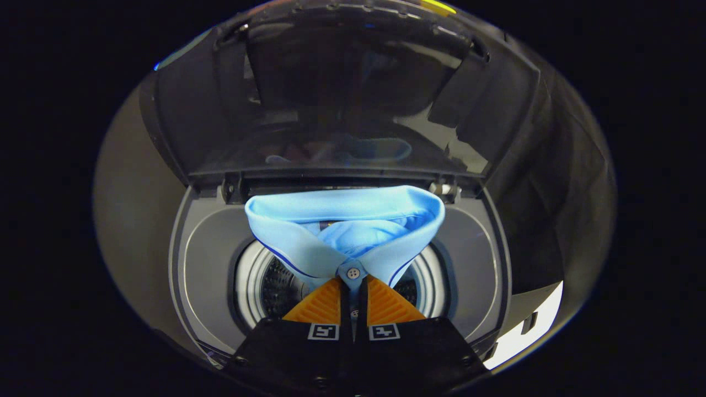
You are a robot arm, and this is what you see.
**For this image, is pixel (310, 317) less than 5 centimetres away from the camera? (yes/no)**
no

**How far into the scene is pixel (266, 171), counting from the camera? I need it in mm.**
149

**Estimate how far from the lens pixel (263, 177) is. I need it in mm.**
154

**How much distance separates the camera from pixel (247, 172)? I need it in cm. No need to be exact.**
15

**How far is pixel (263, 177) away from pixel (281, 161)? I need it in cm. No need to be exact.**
3

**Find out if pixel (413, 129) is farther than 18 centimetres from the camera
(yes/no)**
no

